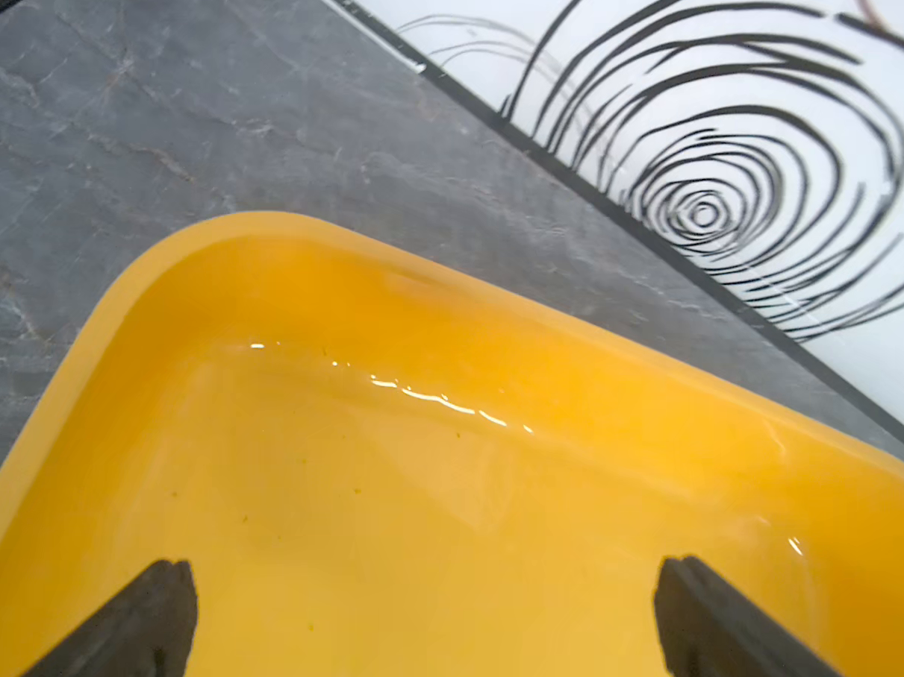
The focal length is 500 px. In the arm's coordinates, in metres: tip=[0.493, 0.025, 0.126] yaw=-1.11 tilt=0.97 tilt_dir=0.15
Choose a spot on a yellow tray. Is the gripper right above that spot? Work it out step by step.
Yellow tray: pixel (424, 470)
Spot straight below the gripper: (303, 562)
Offset right in the picture: about 0.046 m
Offset up in the picture: about 0.032 m
Picture right, in the arm's axes = (cos(yaw), sin(yaw)) = (cos(-1.11), sin(-1.11)) = (0.445, -0.896)
Picture up, in the arm's axes = (-sin(yaw), cos(yaw)) = (0.896, 0.445)
Move = offset right * picture right + offset up * picture up = 0.046 * (0.445, -0.896) + 0.032 * (0.896, 0.445) = (0.049, -0.027) m
Target = tip + move = (0.493, 0.025) + (0.049, -0.027) = (0.542, -0.002) m
Distance to move = sqrt(0.049^2 + (-0.027)^2) = 0.056 m
Lined up (within 0.02 m)? 0.056 >= 0.02, so no
